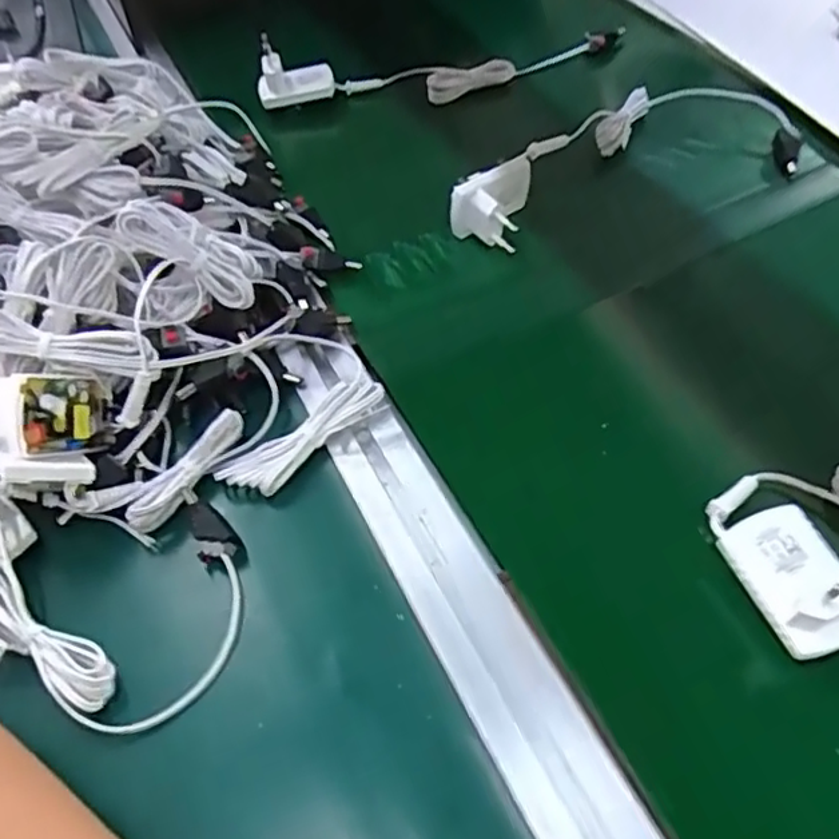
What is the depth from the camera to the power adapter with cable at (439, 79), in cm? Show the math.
Edges: (261, 56), (610, 49)
Actual span across the line of sight: about 28.6 cm
Span in the image = sqrt((610 - 261)^2 + (56 - 49)^2) = 349 px
Focal length: about 750 px
Depth = focal length * actual span / span in the image = 750 * 28.6 / 349 = 61.5 cm
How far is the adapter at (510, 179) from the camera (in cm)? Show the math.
Edges: (448, 221), (794, 125)
Actual span across the line of sight: about 25.0 cm
Span in the image = sqrt((794 - 448)^2 + (221 - 125)^2) = 359 px
Depth = focal length * actual span / span in the image = 750 * 25.0 / 359 = 52.2 cm
